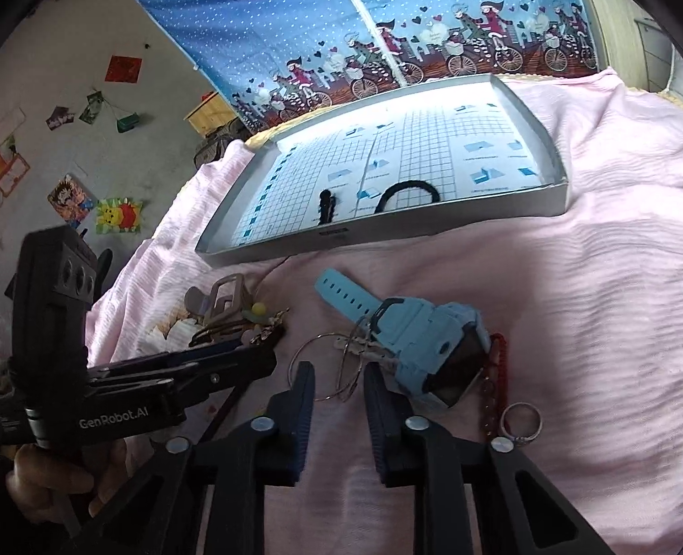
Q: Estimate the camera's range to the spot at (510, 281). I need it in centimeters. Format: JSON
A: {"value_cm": 13.6}
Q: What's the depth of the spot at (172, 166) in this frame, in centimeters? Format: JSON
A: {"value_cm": 191.0}
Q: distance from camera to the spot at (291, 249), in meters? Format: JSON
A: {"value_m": 0.228}
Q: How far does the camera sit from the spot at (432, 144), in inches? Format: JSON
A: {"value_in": 9.8}
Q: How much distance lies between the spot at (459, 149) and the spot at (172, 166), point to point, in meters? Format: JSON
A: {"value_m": 2.404}
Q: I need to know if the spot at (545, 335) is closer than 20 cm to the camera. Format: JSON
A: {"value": true}
